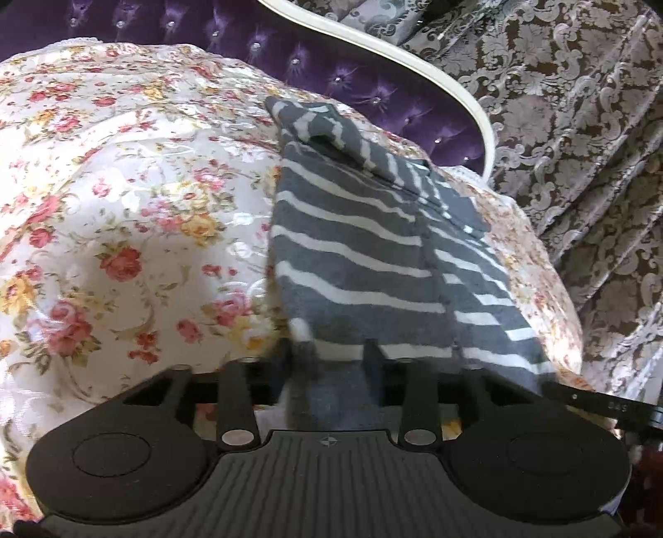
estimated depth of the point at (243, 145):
24.0 cm
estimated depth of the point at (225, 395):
7.7 cm
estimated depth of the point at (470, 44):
50.2 cm
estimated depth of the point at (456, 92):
59.6 cm
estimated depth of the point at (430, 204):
37.8 cm
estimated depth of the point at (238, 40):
46.6 cm
